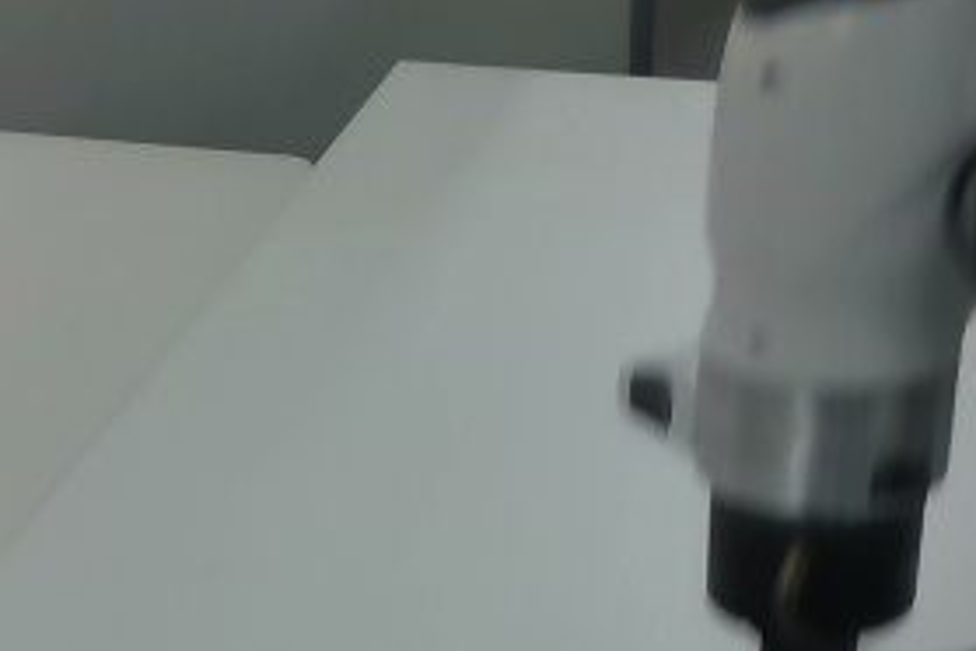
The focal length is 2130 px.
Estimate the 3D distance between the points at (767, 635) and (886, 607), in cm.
4.2
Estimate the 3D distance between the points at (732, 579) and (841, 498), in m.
0.06
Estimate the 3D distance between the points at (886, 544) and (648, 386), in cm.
10.9
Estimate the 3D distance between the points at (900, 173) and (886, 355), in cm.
6.1
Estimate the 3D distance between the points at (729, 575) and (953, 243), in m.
0.14
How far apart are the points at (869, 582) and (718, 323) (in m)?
0.11
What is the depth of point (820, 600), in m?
0.74
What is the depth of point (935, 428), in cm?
72.0
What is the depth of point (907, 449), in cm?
71.5
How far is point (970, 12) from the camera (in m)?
0.66
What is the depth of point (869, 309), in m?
0.69
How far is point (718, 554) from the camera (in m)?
0.77
